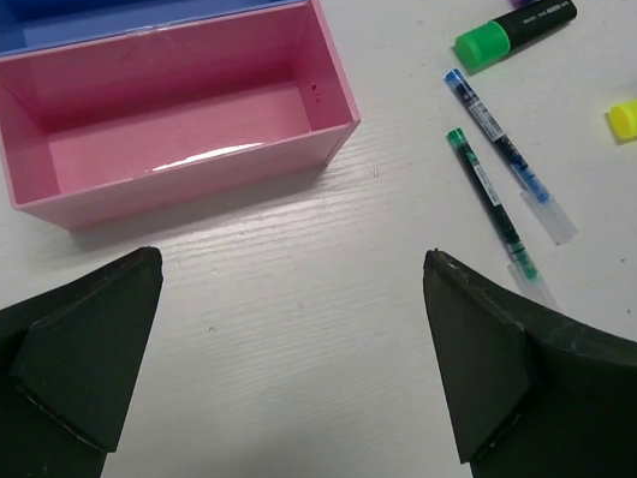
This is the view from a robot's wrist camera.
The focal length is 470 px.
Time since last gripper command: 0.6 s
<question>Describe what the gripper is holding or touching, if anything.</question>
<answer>The gripper isn't holding anything; its jaws are open and empty.</answer>
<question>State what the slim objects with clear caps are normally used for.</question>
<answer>Writing or drawing</answer>
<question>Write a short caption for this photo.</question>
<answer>Gripper above a table with trays and pens</answer>
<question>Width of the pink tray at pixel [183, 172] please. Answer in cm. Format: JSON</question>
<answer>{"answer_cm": 9}</answer>
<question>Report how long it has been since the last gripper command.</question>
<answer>0.6 s</answer>
